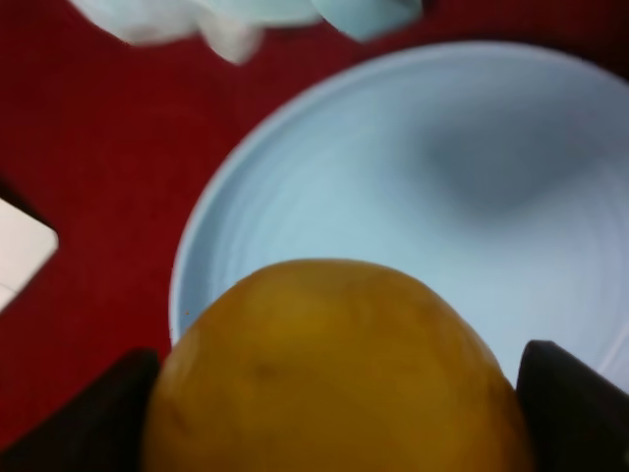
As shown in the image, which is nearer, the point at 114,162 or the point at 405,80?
the point at 405,80

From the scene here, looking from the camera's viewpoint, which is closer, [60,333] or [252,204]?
[252,204]

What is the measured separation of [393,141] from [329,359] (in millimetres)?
155

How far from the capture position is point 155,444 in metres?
0.094

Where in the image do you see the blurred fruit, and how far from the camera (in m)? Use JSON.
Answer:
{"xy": [335, 375], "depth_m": 0.089}

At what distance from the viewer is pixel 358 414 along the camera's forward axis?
0.087 metres

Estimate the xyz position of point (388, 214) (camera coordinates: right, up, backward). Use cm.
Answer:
(2.9, 1.0, -25.2)

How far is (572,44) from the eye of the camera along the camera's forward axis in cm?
22.9

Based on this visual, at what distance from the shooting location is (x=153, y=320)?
10.66 inches

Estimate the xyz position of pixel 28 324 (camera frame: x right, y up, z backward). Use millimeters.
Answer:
(-131, -38, -269)

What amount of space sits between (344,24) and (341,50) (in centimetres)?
1.3

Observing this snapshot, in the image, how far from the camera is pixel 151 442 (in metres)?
0.095

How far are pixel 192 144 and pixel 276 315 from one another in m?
0.159

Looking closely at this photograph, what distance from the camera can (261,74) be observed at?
0.759 feet

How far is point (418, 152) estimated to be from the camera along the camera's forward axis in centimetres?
23.7

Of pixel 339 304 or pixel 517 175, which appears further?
pixel 517 175

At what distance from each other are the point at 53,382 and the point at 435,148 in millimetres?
204

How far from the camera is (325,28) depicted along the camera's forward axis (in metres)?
0.225
